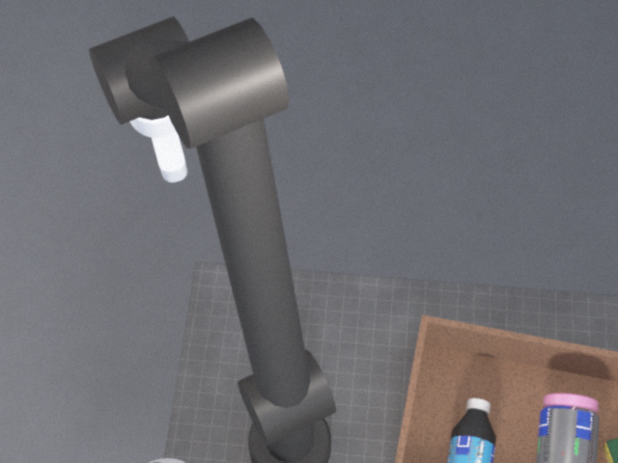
What is the depth separation between pixel 238,122 and pixel 309,178, the farther of the two? (in feet) Answer in a sentence.

That's about 4.8 feet.

What is the depth separation between pixel 527,389 and pixel 229,20, the farther of the two? (in feet) Answer in a sentence.

That's about 3.6 feet.

What is the depth separation between the jar @ 568,429 and pixel 18,360, the farther of the two? (in feet) Answer in a sentence.

That's about 2.7 feet.

What is the depth separation between the bottle @ 473,435 and pixel 79,85, the farther of the two? (in feet) Answer in a sentence.

That's about 3.6 feet.

Depth estimate for pixel 281,340, please. (in feet) Answer in a sentence.

Its depth is about 3.8 feet.

What is the true 3D distance from the bottle @ 473,435 to the jar @ 568,429? (in feet) Answer in a sentence.

It comes to 0.4 feet.

